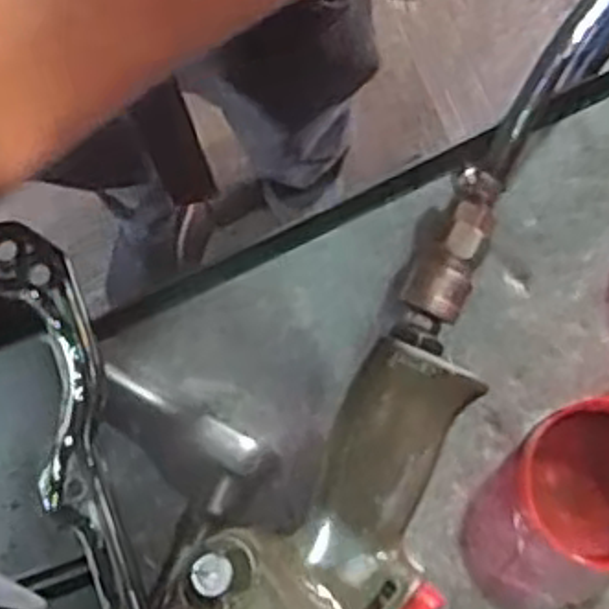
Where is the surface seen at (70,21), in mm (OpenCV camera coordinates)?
(-53, -65, 237)

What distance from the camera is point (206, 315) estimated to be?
1.541 feet

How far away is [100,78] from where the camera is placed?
0.816 ft

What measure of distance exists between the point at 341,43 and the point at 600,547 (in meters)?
0.349

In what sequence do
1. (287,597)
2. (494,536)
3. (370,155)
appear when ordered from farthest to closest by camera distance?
(370,155) → (494,536) → (287,597)

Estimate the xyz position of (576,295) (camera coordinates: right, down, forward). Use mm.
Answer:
(120, -4, 462)

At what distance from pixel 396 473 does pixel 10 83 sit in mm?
233

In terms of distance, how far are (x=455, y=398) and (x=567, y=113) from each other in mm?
139

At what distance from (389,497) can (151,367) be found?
12.4 centimetres

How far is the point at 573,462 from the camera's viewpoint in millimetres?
460

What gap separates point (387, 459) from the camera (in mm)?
411

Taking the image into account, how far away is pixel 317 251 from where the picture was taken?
0.465m

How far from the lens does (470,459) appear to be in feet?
1.510

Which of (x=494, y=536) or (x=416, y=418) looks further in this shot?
(x=494, y=536)

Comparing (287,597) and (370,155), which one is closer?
(287,597)

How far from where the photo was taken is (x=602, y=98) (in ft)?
1.501

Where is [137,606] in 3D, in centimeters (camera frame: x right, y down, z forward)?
(-6.0, 10.8, 38.4)

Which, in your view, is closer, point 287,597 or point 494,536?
point 287,597

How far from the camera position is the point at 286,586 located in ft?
1.327

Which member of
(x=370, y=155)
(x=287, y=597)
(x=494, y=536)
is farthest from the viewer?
(x=370, y=155)

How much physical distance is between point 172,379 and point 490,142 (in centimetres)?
17.2

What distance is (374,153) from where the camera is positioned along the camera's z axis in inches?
53.69

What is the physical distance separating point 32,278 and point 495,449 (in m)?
0.209
